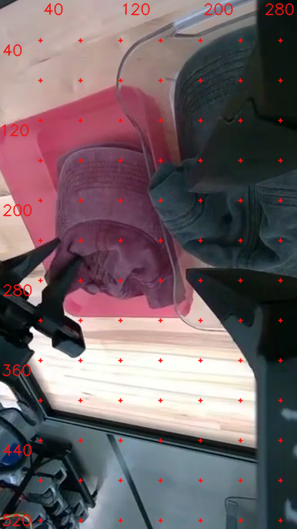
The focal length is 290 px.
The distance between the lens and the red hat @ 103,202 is 31 centimetres.
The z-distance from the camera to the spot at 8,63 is 34 centimetres.
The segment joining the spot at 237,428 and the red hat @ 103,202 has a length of 48 centimetres.
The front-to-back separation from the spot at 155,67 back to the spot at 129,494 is 264 centimetres.
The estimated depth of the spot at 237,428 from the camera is 53 centimetres.
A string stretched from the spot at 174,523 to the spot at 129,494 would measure 50 centimetres.
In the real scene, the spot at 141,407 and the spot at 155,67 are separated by 59 centimetres, point to point.
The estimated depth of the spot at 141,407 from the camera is 61 centimetres.
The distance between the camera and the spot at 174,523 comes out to 289 centimetres.
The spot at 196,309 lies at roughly 43 centimetres from the camera.
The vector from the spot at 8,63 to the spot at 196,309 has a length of 40 centimetres.
